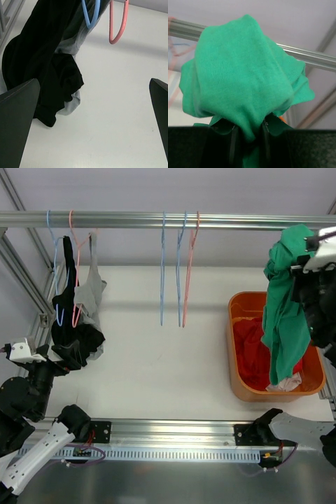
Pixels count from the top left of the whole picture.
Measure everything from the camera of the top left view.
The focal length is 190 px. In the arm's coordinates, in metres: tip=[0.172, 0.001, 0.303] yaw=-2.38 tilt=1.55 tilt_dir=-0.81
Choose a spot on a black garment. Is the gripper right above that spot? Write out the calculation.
Black garment: pixel (48, 53)
Where the gripper would land: (63, 159)
Error right in the picture ≈ -0.047 m
Error up in the picture ≈ 0.094 m
Picture right, in the arm's axes = (cos(yaw), sin(yaw)) = (cos(-2.38), sin(-2.38)) = (-0.724, -0.690)
Picture up, in the arm's axes = (-sin(yaw), cos(yaw)) = (0.690, -0.724)
Move = error right × picture right + error up × picture up = -0.047 × (-0.724, -0.690) + 0.094 × (0.690, -0.724) = (0.099, -0.036) m
Goal = tip + move = (0.172, 0.001) + (0.099, -0.036) = (0.271, -0.035) m
Length of the move = √(0.099² + (-0.036)²) = 0.105 m
Lined up (within 0.02 m)? 0.105 ≥ 0.02, so no
